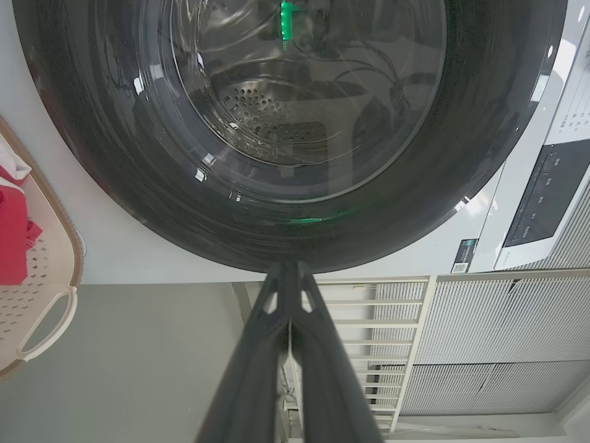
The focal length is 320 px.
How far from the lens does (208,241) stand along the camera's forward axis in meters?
0.42

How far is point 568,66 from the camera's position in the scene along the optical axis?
0.33 m

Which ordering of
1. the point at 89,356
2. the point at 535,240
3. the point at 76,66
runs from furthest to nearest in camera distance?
the point at 89,356 > the point at 535,240 > the point at 76,66

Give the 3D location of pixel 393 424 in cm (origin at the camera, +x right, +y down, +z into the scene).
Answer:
(80.2, 164.5, 242.4)

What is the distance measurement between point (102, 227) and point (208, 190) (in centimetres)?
17.3

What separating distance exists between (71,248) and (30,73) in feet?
0.77

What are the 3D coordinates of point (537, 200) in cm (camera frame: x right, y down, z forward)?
(32.7, -2.9, 42.1)

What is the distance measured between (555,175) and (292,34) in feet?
1.22

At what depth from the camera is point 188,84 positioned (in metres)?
0.37

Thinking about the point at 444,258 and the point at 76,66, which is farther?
the point at 444,258

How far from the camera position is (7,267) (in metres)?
0.36

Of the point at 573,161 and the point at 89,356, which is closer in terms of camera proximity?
the point at 573,161

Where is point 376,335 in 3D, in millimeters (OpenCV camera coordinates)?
(534, 743, 2004)

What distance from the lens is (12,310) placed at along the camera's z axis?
41.1 centimetres

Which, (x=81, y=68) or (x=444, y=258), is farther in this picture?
(x=444, y=258)

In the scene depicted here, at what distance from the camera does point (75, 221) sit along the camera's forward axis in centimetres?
45.0

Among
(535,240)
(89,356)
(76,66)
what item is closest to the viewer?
(76,66)

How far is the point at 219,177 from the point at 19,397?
0.52m

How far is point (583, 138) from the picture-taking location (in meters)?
0.38

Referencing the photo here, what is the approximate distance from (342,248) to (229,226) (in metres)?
0.16

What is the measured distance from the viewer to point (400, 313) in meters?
1.90

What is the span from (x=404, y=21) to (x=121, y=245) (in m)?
0.46

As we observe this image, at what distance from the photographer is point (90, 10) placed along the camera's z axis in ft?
1.01
